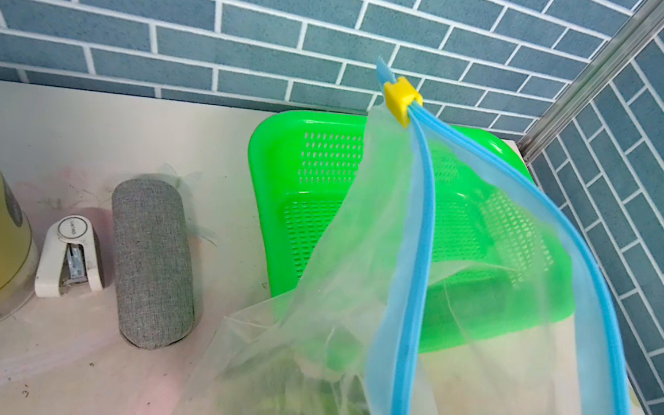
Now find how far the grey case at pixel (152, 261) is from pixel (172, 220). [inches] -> About 1.9 inches, straight-line.
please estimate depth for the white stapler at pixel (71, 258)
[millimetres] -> About 381 millimetres from the camera.
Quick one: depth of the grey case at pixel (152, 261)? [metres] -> Its depth is about 0.383 metres.
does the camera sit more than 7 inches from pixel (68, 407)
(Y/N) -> Y.
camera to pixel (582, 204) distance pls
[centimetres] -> I'd say 64.1 centimetres.
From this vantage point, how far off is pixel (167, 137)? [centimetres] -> 50.0 centimetres or so.
